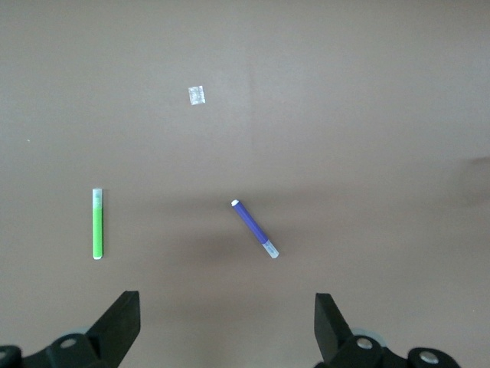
Estimate depth: the small pale scrap. I need it in cm. Answer: 51.5cm
how far to the purple pen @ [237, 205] from the fingertips
I need it in cm. Answer: 37.6cm
Need to align with the small pale scrap: what's my horizontal and vertical correction (cm)? Answer: 7.9cm to the left / 19.6cm up
